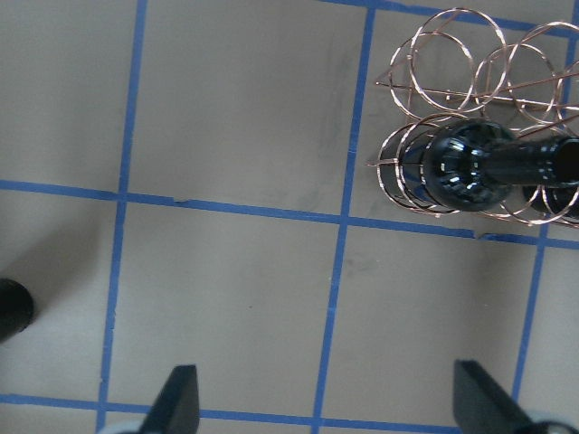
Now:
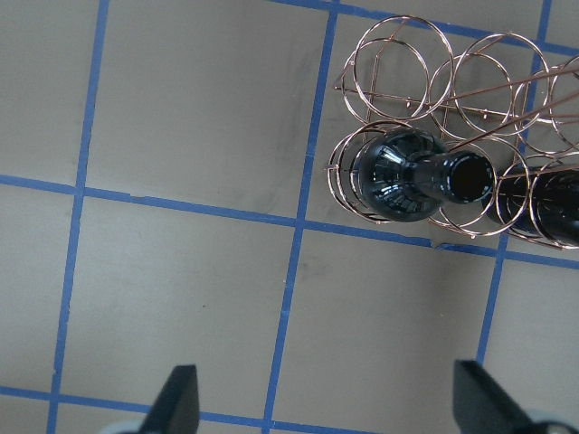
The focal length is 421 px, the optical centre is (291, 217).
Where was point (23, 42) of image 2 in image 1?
[60, 48]
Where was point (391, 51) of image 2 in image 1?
[430, 45]
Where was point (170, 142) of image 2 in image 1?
[212, 144]
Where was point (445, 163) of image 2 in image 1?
[544, 148]
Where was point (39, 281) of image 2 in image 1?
[83, 289]
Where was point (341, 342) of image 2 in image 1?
[388, 337]
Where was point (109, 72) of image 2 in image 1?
[149, 76]
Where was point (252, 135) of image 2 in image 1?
[294, 133]
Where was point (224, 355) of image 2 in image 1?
[273, 356]
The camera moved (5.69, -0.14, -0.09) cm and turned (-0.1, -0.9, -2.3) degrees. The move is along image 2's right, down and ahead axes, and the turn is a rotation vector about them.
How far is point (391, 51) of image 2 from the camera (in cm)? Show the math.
Match in image 1: (430, 45)
Lens distortion: small
Without the rotation = (430, 45) rotated by (0.1, 0.9, 2.3) degrees = (444, 49)
Disparity in x = 444 - 391 = 53 px
Pixels from centre = 444 - 291 = 153 px
Depth = (focal length * move right - pixels from centre * move ahead) / disparity = (421 * 5.69 - 153 * (-0.09)) / 53 = (2395.49 - (-13.77)) / 53 = 2409.26 / 53 = 45.5 cm
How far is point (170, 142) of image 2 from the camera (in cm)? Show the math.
Match in image 1: (212, 144)
Lens distortion: small
Without the rotation = (212, 144) rotated by (0.1, 0.9, 2.3) degrees = (222, 140)
Disparity in x = 222 - 170 = 52 px
Pixels from centre = 222 - 291 = -69 px
Depth = (focal length * move right - pixels from centre * move ahead) / disparity = (421 * 5.69 - (-69) * (-0.09)) / 52 = (2395.49 - 6.21) / 52 = 2389.28 / 52 = 45.9 cm
